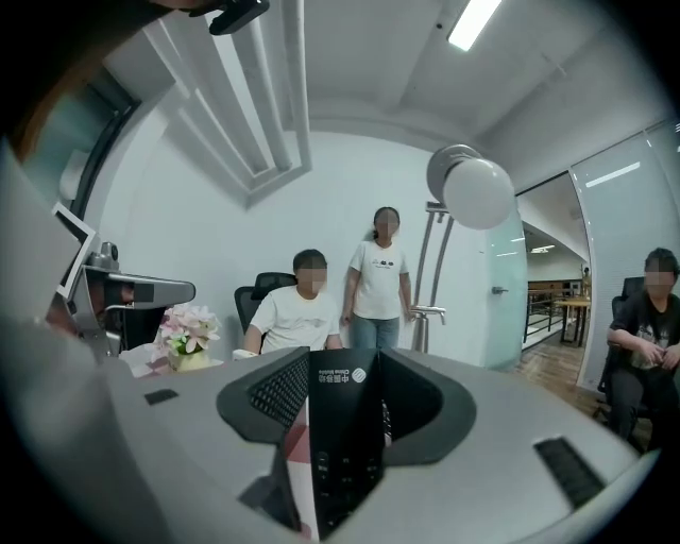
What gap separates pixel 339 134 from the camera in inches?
52.20

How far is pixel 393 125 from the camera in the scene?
1572 millimetres

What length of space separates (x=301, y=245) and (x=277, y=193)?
19.95 inches

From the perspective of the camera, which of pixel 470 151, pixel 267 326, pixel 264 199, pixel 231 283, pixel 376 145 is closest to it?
pixel 470 151

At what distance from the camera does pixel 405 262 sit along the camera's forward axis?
3.992 feet

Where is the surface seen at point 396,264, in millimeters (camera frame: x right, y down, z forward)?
(387, -51, 1185)

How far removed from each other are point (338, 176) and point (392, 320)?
125.9 centimetres

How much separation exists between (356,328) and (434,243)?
99.2 cm

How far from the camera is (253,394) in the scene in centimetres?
5.3

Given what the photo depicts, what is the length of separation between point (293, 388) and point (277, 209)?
1.354m

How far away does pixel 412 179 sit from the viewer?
4.457ft

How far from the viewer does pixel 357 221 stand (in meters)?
1.258

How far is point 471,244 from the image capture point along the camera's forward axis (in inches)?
54.88

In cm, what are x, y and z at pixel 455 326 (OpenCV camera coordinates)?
(103.2, 52.7, 130.1)

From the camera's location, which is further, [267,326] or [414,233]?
[414,233]

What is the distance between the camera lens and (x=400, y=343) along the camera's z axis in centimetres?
122.0

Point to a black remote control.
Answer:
(345, 447)

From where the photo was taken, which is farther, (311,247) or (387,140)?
(387,140)
